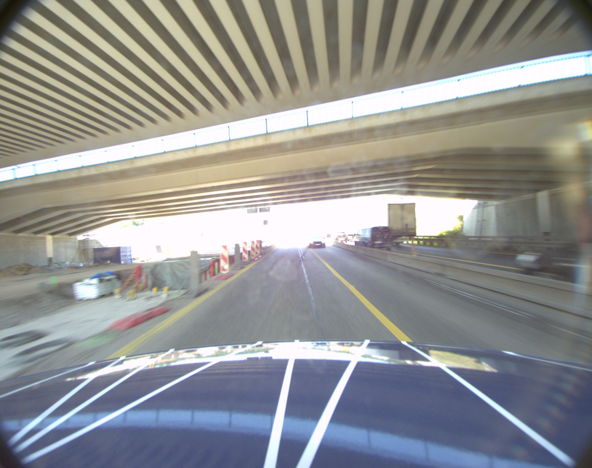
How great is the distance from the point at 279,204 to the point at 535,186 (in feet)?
63.8

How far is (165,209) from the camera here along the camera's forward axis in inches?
816

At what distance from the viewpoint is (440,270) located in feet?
22.0

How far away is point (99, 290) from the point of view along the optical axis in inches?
361

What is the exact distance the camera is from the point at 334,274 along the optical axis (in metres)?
8.44

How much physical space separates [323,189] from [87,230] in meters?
32.4

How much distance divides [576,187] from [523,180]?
10.3 feet

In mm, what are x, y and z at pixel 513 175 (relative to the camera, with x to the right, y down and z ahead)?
(13497, -3801, 12981)

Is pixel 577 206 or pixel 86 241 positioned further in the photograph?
pixel 86 241

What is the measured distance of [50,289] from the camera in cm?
938

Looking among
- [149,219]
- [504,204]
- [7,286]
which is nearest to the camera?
[7,286]

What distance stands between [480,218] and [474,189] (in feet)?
18.4

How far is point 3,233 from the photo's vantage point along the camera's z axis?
21531mm

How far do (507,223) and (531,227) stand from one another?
180 centimetres

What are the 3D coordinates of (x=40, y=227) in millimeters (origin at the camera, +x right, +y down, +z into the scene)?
(-27564, -955, 22305)

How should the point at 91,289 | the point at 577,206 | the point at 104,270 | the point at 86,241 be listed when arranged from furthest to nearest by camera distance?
the point at 86,241, the point at 104,270, the point at 577,206, the point at 91,289

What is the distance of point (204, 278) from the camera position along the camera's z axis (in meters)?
10.3

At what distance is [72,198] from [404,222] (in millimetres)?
27448

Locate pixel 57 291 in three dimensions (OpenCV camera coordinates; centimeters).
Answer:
(-1113, 254, 964)

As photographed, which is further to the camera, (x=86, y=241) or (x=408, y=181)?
(x=86, y=241)

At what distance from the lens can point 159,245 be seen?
41634 millimetres

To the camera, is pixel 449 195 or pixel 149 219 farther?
pixel 149 219

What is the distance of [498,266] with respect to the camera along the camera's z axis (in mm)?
8402
